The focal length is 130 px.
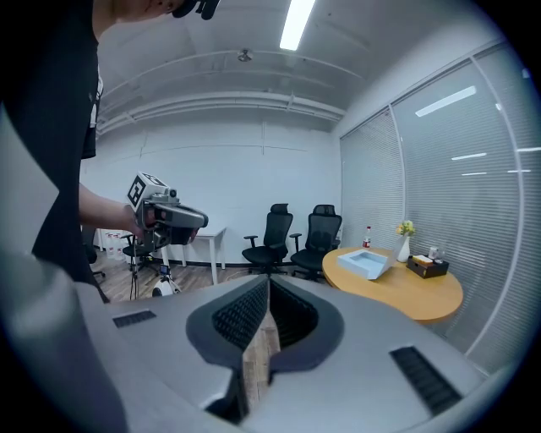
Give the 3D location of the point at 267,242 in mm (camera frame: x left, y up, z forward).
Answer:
(53, -490, 2036)

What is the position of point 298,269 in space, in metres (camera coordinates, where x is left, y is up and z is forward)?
(-0.501, -1.021, 2.130)

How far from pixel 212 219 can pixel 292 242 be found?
4.857ft

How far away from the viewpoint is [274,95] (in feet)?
5.027

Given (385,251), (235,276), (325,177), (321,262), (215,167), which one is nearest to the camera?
(385,251)

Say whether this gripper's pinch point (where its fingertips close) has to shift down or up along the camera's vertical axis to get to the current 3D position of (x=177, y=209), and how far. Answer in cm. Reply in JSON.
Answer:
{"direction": "up", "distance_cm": 5.9}

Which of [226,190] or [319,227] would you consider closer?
[319,227]

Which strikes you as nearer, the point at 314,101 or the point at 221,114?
the point at 314,101

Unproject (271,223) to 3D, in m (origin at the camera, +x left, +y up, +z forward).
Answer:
(-0.016, -0.188, 2.081)

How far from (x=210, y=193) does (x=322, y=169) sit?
6.900 feet

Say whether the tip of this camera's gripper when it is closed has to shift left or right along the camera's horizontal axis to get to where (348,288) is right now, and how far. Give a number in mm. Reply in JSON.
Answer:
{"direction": "right", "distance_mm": 389}

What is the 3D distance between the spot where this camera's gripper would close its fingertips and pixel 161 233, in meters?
0.249

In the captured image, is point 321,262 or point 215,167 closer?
point 321,262

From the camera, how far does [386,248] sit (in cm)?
115.3

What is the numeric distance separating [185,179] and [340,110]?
2.987 m

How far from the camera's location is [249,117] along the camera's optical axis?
6.859 ft

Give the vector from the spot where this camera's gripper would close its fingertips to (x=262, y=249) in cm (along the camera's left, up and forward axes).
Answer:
(12.3, -52.3, 183.4)

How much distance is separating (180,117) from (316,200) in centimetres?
321.9

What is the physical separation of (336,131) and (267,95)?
1.459 m

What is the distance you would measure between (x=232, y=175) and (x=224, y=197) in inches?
16.04

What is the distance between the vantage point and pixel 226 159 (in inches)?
81.85

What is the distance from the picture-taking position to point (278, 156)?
219.1 cm

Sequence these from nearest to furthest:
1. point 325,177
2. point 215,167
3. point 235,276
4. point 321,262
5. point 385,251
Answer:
point 385,251
point 321,262
point 235,276
point 215,167
point 325,177

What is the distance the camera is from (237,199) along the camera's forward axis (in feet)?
6.982

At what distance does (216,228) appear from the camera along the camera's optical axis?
1.922 meters

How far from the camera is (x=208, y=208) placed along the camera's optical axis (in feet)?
6.785

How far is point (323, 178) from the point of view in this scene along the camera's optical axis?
2.290 metres
